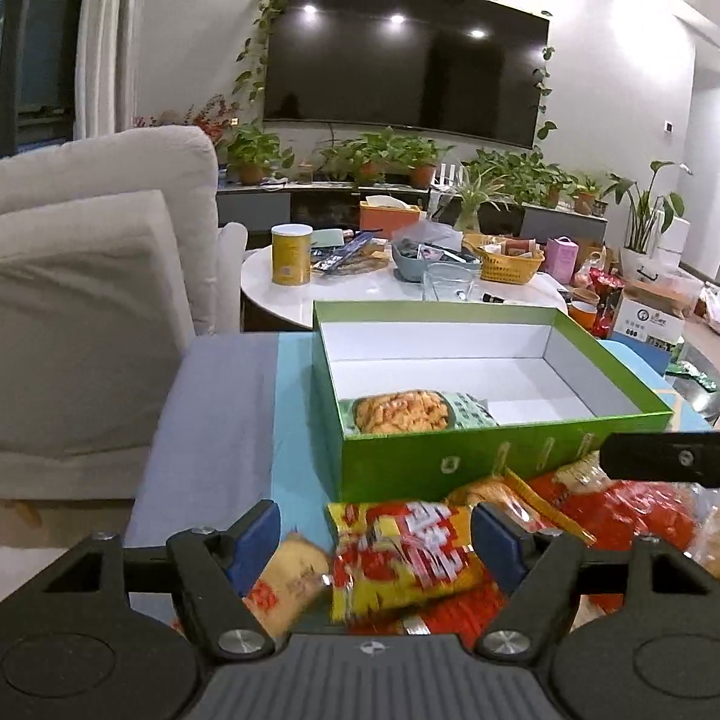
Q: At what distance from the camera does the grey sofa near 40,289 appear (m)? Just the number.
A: 0.367
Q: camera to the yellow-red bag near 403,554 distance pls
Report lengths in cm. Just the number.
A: 22.6
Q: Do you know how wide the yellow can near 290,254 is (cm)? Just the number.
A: 8.0
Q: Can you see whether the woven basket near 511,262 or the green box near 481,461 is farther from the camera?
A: woven basket
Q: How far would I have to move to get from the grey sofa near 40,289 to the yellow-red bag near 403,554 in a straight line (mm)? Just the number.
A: 436
